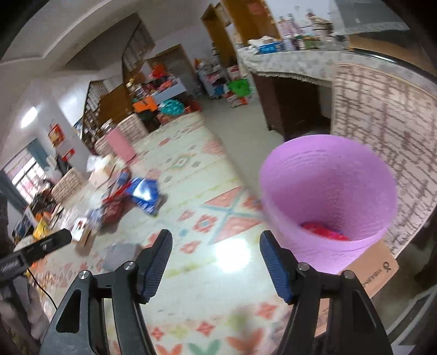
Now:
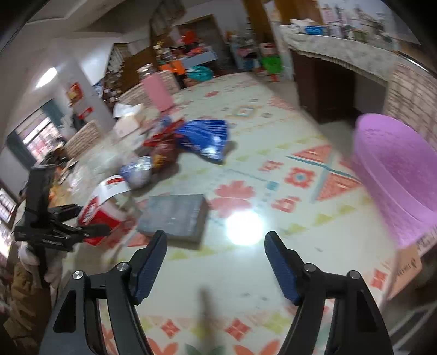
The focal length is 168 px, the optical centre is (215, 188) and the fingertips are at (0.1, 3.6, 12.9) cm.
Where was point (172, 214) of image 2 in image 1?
[119, 258]
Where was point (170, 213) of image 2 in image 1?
[118, 258]
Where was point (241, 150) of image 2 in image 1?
[169, 203]
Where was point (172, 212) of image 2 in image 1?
[119, 257]
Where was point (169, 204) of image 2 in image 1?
[118, 251]
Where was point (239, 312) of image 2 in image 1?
[158, 322]
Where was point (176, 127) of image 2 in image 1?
[125, 186]
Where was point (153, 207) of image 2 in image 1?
[107, 253]
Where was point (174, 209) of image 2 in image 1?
[121, 255]
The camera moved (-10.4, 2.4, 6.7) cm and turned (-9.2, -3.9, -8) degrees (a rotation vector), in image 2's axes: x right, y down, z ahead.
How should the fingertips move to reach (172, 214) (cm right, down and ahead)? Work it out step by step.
In image 1: (119, 258)
Lens distortion: too large to triangulate
Estimated depth ≈ 18.9 cm
Right of the camera ≈ -5.0 cm
Down from the camera ≈ 3.0 cm
From the fingertips = (right, down, depth) - fingertips = (-5.0, 3.0, 18.9) - (0.1, 3.6, 12.9) = (-5.1, -0.6, 6.0) cm
Would closing now pinch that exact spot? no
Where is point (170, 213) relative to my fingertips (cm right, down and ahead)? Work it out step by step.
In image 1: (118, 258)
Lens distortion: too large to triangulate
Estimated depth ≈ 19.0 cm
Right of the camera ≈ -5.3 cm
Down from the camera ≈ 3.0 cm
From the fingertips = (right, down, depth) - fingertips = (-5.3, 3.0, 19.0) - (0.1, 3.6, 12.9) = (-5.4, -0.6, 6.1) cm
Would closing now pinch that exact spot? no
